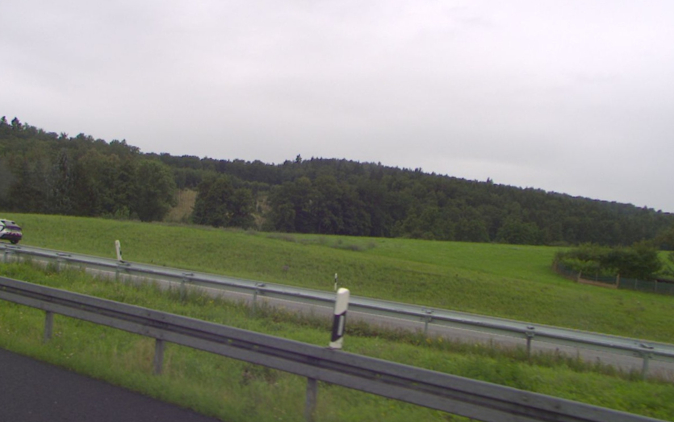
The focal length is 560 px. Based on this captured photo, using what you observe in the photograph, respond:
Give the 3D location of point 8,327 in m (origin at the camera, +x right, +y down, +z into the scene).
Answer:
(-4.65, 1.58, 7.36)

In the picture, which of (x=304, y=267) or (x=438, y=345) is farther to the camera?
(x=304, y=267)

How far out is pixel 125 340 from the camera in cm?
824

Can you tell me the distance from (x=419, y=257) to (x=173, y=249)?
19.4m

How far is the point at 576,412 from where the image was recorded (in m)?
7.00

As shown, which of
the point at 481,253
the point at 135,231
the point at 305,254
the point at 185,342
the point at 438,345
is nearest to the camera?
the point at 185,342

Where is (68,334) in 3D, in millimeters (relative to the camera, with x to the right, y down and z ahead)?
(-3972, 1743, 7787)

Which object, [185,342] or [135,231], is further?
[135,231]

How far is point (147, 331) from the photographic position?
20.1ft

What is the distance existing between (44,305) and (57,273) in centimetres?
842

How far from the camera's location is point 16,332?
7.47 m

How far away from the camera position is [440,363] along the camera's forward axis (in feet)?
28.5

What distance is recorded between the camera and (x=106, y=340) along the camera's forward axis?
7962mm

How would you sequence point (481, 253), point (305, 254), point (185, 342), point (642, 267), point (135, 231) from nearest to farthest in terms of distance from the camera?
point (185, 342) < point (305, 254) < point (135, 231) < point (642, 267) < point (481, 253)

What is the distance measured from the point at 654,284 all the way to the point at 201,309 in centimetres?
4184

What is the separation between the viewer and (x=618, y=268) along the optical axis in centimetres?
4412

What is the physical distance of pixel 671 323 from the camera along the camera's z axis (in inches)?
1133

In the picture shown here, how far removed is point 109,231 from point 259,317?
1401 inches

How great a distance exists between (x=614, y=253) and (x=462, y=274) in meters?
19.2

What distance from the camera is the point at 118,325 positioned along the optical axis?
20.7 feet

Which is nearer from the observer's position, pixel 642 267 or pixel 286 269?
pixel 286 269

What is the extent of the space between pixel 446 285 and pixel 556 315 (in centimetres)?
597

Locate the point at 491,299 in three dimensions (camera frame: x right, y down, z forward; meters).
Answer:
(8.31, 4.70, 31.53)
